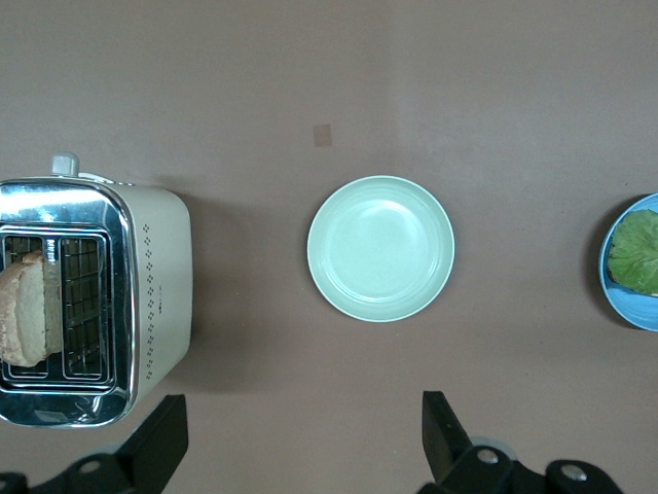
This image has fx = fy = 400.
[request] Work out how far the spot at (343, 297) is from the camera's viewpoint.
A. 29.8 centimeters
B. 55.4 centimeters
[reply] B
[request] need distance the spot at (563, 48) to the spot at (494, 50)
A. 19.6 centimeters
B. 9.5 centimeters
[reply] B
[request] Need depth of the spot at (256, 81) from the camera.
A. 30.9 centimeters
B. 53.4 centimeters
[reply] B
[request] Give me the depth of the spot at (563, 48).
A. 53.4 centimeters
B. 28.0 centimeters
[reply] A
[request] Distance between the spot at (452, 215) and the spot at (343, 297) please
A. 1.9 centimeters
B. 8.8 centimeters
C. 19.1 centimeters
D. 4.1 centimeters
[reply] C
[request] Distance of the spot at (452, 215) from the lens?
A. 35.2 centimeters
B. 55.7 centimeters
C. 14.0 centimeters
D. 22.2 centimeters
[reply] B
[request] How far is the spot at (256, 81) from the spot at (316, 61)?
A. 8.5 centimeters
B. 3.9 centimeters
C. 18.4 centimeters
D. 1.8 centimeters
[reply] A
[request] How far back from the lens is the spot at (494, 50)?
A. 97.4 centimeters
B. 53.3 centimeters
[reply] B
